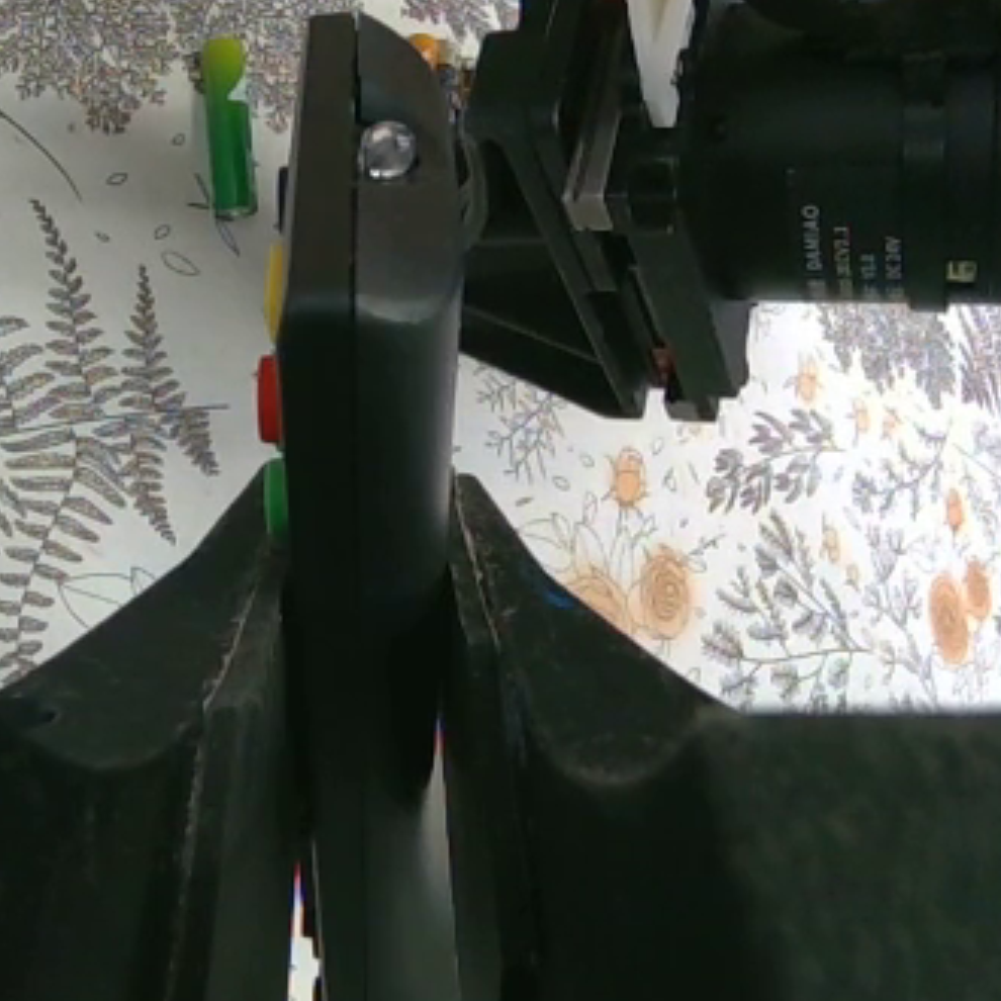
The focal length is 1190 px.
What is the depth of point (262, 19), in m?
0.306
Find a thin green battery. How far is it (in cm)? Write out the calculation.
Location: (222, 56)
Edges: (221, 37), (235, 215)
Apparent span = √((235 - 221)² + (215 - 37)²) = 179 px
Real span ≈ 4.4 cm
Depth = focal length × real span / apparent span = 1190 × 4.4 / 179 = 29.3 cm
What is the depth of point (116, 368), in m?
0.256
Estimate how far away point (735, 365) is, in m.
0.234
